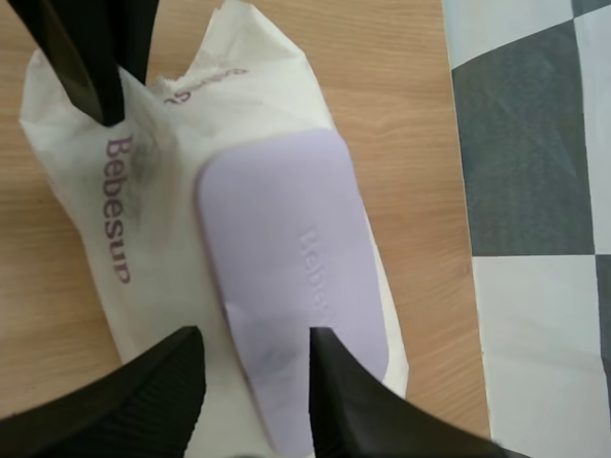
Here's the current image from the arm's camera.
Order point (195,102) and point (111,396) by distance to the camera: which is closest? point (111,396)
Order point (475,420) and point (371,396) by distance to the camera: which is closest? point (371,396)
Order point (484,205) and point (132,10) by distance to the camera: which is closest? point (132,10)
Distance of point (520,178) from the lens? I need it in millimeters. 292
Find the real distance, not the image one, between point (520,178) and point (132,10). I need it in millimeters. 275
